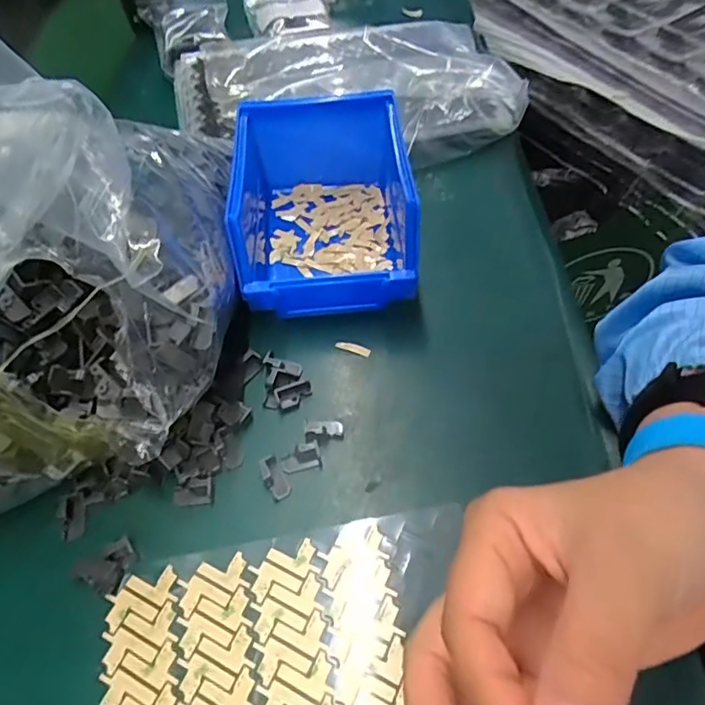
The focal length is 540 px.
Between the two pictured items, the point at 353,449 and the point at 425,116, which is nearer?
the point at 353,449

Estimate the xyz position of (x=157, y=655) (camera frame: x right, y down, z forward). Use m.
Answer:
(-0.086, 0.134, 0.240)

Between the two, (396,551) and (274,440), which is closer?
(396,551)

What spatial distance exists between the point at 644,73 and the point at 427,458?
42.7 cm

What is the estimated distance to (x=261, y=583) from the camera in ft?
0.835

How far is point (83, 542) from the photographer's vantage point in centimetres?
26.7

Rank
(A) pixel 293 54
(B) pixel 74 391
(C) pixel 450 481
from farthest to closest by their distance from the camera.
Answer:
(A) pixel 293 54
(C) pixel 450 481
(B) pixel 74 391

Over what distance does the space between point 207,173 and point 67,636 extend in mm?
249

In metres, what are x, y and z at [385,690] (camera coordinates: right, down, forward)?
(0.014, 0.142, 0.228)

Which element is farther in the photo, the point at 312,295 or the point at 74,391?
the point at 312,295

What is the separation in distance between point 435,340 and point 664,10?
0.450 meters

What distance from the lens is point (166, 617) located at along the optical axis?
0.815ft

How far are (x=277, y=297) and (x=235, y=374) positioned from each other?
51 mm

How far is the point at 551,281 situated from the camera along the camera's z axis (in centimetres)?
34.6

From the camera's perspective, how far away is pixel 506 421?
303 millimetres

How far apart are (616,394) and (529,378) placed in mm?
53

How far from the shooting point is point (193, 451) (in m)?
0.286

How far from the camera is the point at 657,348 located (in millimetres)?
253

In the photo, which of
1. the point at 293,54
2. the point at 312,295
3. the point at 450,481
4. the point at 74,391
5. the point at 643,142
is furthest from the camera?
the point at 643,142

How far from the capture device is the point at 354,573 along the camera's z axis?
256mm

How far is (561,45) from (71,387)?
1.868 ft

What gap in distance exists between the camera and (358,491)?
279 mm

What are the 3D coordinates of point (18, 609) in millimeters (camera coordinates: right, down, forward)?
(-157, 121, 256)
